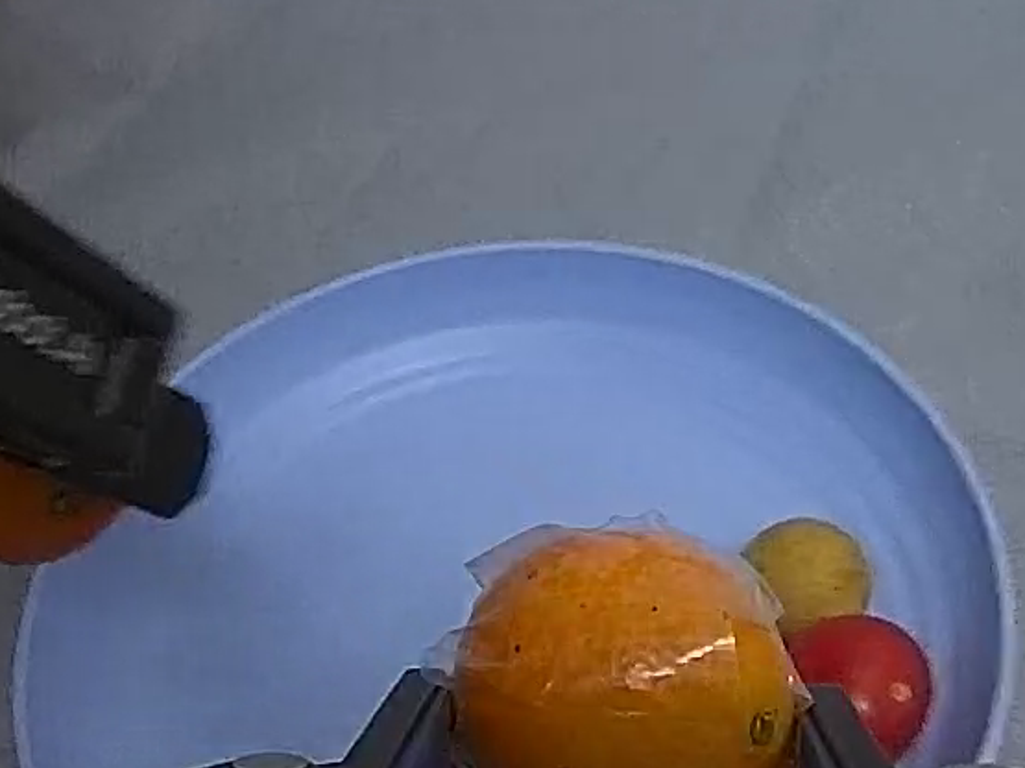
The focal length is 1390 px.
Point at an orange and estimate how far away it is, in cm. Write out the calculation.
Pixel: (623, 676)
Edges: (455, 694), (798, 694)
Size in pixels = 798 − 455 = 343 px
True size ≈ 3.3 cm
Distance = focal length × true size / size in pixels = 1390 × 3.3 / 343 = 13.4 cm
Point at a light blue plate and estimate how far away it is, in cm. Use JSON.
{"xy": [429, 408], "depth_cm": 31.5}
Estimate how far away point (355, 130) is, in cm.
40.8
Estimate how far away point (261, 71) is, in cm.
43.3
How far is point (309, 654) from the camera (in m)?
0.276
